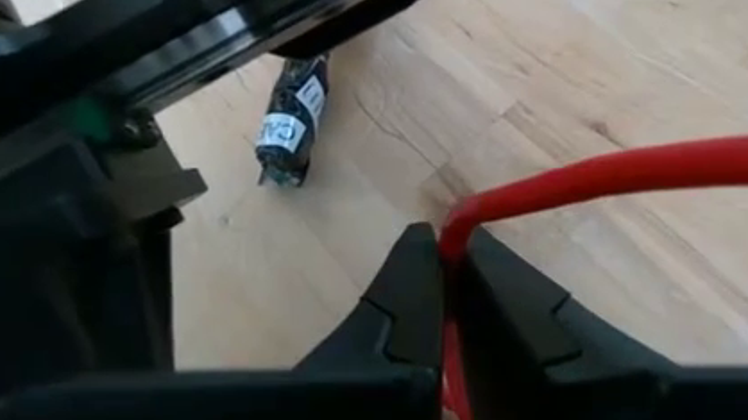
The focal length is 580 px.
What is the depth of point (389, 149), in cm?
15.8
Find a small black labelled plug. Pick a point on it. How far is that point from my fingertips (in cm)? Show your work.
Where the fingertips would meet: pixel (446, 256), depth ≈ 10.9 cm
Small black labelled plug: pixel (289, 126), depth ≈ 14.6 cm
Ahead = object depth - fingertip depth = 14.6 - 10.9 = 3.7 cm
Right of the fingertips ≈ -3.6 cm
Down from the fingertips ≈ -2.6 cm
Straight-line distance = √(ahead² + right² + down²) = √(3.7² + (-3.6)² + (-2.6)²) = 5.8 cm
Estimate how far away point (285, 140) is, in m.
0.144
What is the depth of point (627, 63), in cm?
15.1
